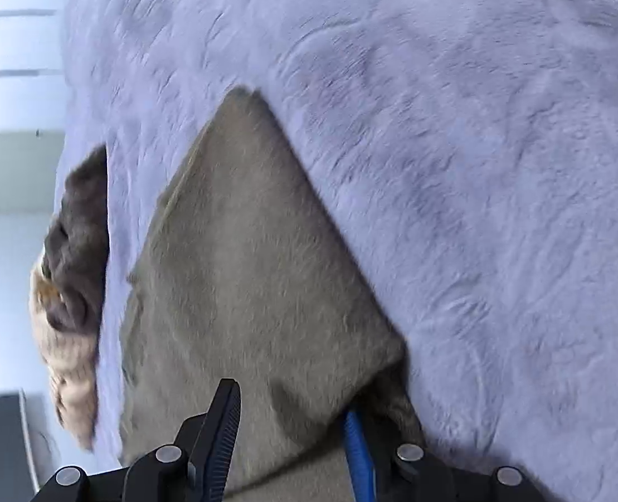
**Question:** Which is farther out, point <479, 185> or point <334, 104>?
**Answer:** point <334, 104>

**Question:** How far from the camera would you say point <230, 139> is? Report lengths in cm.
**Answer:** about 16 centimeters

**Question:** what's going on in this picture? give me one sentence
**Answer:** a black gripper is reaching toward a folded brownish-olive cloth lying on a fuzzy light purple surface, with some dark and cream soft items off to the left.

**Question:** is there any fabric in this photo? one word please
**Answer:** yes

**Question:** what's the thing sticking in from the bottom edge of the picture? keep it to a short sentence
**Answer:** it's a black robot gripper with two fingers.

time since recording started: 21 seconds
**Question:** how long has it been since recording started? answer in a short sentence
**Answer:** it's been 21 seconds since recording started.

